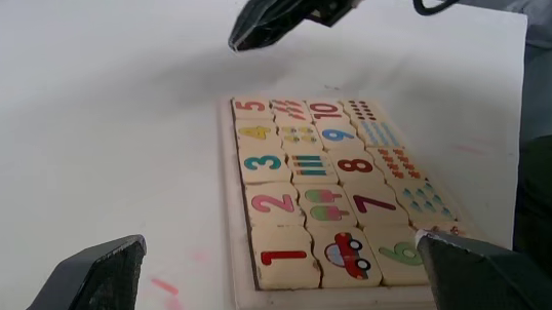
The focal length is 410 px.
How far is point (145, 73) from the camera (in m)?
0.341
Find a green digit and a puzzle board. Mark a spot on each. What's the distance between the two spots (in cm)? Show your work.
Green digit: pixel (404, 254), depth ≈ 18.9 cm
Puzzle board: pixel (329, 194), depth ≈ 22.1 cm
Offset in the image plane ≈ 4.1 cm
Depth offset = 22.1 - 18.9 = 3.2 cm
Distance = √(offset in the image plane² + depth offset²) = √(4.1² + 3.2²) = 5.2 cm
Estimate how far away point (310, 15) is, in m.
0.295
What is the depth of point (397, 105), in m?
0.330
